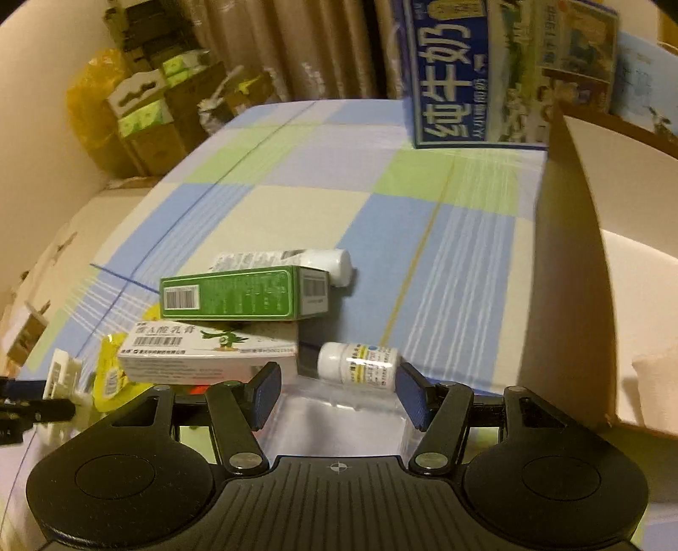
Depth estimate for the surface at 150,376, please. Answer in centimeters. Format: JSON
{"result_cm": 18.6}
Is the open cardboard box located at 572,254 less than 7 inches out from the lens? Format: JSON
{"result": true}
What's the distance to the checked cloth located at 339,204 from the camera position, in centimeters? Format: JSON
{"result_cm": 31.3}
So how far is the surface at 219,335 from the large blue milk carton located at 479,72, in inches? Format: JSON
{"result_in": 14.4}
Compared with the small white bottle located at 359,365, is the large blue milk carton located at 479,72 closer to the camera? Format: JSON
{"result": false}
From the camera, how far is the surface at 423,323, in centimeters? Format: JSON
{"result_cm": 21.6}
